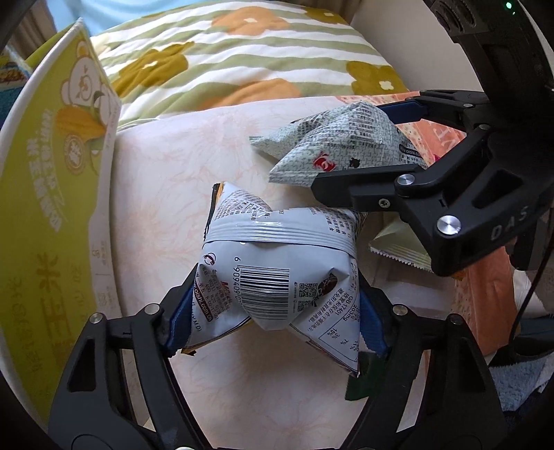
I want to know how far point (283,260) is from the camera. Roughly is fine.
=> 8 cm
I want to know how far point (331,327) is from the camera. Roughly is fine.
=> 8 cm
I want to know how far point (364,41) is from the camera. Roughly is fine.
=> 61 cm
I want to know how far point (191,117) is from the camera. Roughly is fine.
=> 19 cm
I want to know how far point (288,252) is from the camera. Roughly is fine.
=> 8 cm
